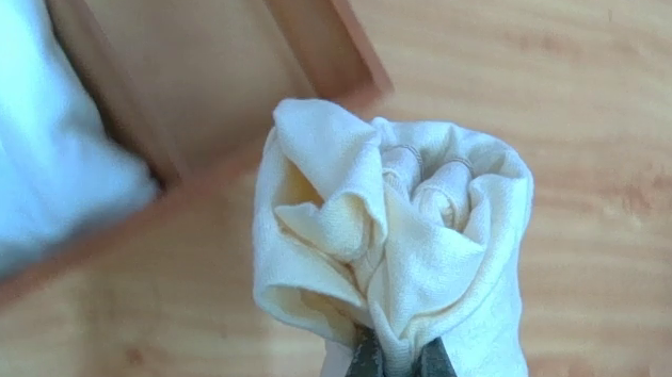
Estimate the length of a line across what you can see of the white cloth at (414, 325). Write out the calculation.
Actual span ≈ 4.6 cm
Edge pixels: (287, 323), (517, 328)
Span in pixels = sqrt((517 - 287)^2 + (328 - 323)^2) = 230 px
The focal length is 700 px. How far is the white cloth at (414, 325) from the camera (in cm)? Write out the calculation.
Depth = focal length * actual span / span in pixels = 700 * 4.6 / 230 = 14.0 cm
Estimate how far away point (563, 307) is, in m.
0.368
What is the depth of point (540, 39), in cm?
37.5
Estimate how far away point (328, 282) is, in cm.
13.1
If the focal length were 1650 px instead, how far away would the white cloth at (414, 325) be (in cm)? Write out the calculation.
Depth = focal length * actual span / span in pixels = 1650 * 4.6 / 230 = 33.0 cm
